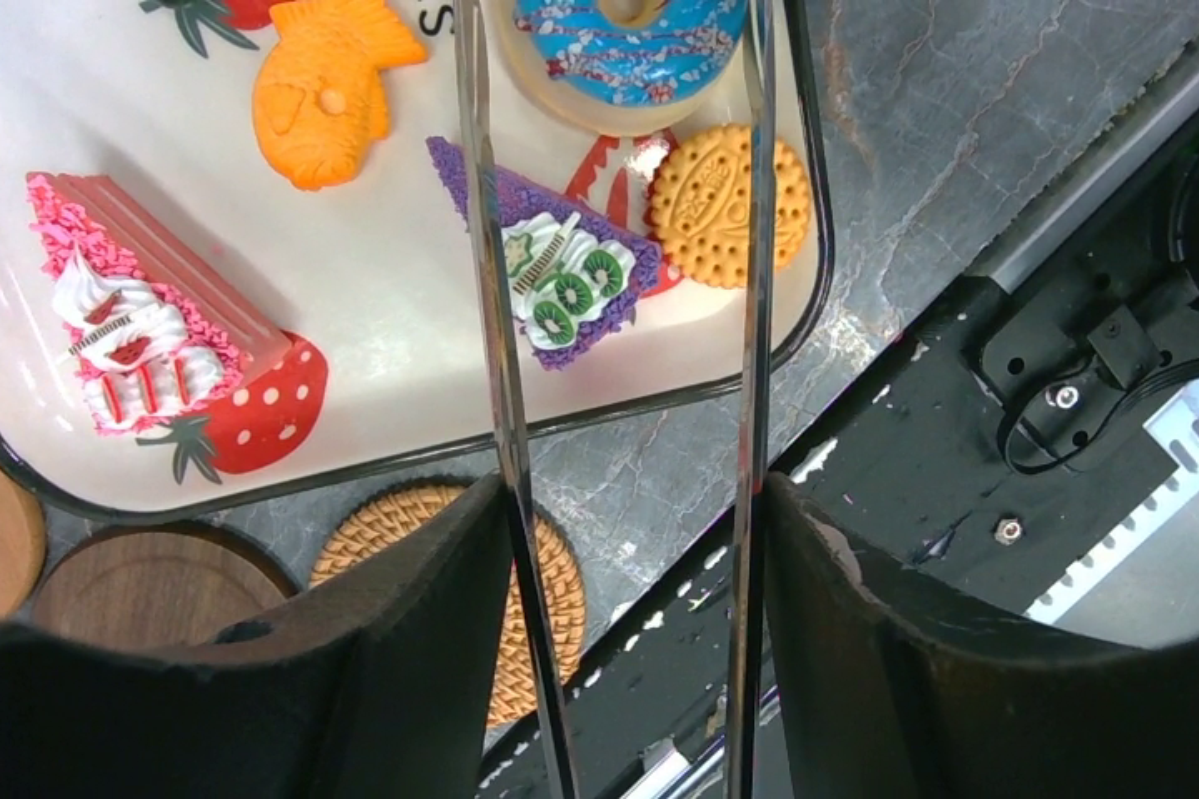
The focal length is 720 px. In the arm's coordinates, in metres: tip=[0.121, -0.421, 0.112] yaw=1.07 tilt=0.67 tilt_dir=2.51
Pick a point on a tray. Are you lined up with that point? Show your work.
Tray: at (79, 90)
Going straight down, the gripper lands at: (609, 405)
Gap right in the image ≈ -0.149 m
Gap up in the image ≈ 0.094 m
Image right, in the arm's axes = (cos(yaw), sin(yaw)) = (cos(1.07), sin(1.07)) = (0.480, 0.877)
Image up, in the arm's axes = (-sin(yaw), cos(yaw)) = (-0.877, 0.480)
Move = gap right · image right + gap up · image up = -0.149 · (0.480, 0.877) + 0.094 · (-0.877, 0.480) = (-0.154, -0.086) m
New position = tip + move = (0.121, -0.421) + (-0.154, -0.086) = (-0.033, -0.507) m
Length of the move = √((-0.154)² + (-0.086)²) = 0.176 m
Lined up (within 0.02 m)? 0.176 ≥ 0.02, so no
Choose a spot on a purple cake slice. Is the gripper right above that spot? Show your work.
Purple cake slice: at (525, 200)
Going straight down, the gripper lands at: (609, 405)
Gap right in the image ≈ -0.022 m
Gap up in the image ≈ 0.062 m
Image right, in the arm's axes = (cos(yaw), sin(yaw)) = (cos(1.07), sin(1.07)) = (0.480, 0.877)
Image up, in the arm's axes = (-sin(yaw), cos(yaw)) = (-0.877, 0.480)
Move = gap right · image right + gap up · image up = -0.022 · (0.480, 0.877) + 0.062 · (-0.877, 0.480) = (-0.065, 0.010) m
New position = tip + move = (0.121, -0.421) + (-0.065, 0.010) = (0.056, -0.411) m
Length of the move = √((-0.065)² + 0.010²) = 0.066 m
Lined up (within 0.02 m)? 0.066 ≥ 0.02, so no
